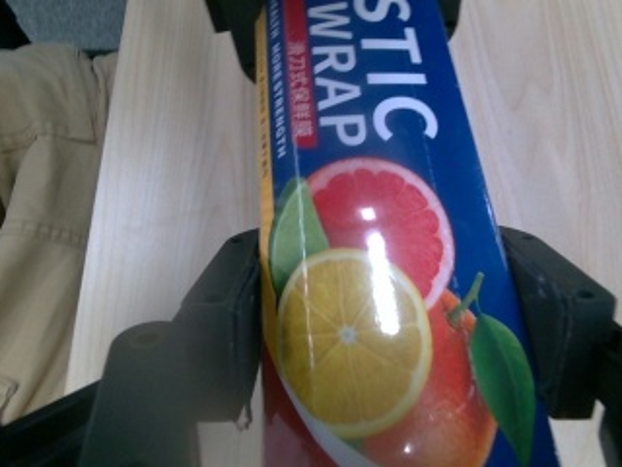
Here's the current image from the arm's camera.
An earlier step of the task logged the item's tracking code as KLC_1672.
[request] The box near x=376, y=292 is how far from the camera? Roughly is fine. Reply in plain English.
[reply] In camera coordinates, the box near x=376, y=292 has a depth of 66 millimetres.
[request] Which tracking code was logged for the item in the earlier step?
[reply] KLC_1672
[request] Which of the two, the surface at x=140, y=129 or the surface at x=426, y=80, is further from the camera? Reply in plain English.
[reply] From the camera's viewpoint, the farther of the surface at x=140, y=129 and the surface at x=426, y=80 is the surface at x=140, y=129.
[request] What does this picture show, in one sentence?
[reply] It shows a long, fruit-decorated package held between the dark jaws of a gripper above a light wood-grain surface.
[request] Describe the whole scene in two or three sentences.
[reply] A black gripper holds a long, mostly blue box printed with citrus fruit, green leaves and white lettering. Behind it is a pale surface with a wood-grain look. Tan fabric, apparently clothing, is visible at the left edge.
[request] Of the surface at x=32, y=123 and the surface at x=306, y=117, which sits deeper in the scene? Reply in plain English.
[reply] Of the surface at x=32, y=123 and the surface at x=306, y=117, the one with the larger depth is the surface at x=32, y=123.
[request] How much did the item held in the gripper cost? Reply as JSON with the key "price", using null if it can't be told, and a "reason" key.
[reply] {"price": null, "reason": "The photo does not show what the item cost."}
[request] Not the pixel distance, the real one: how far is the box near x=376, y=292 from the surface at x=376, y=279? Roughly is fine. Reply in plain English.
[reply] As the crow flies, the box near x=376, y=292 to the surface at x=376, y=279 is 2 millimetres.
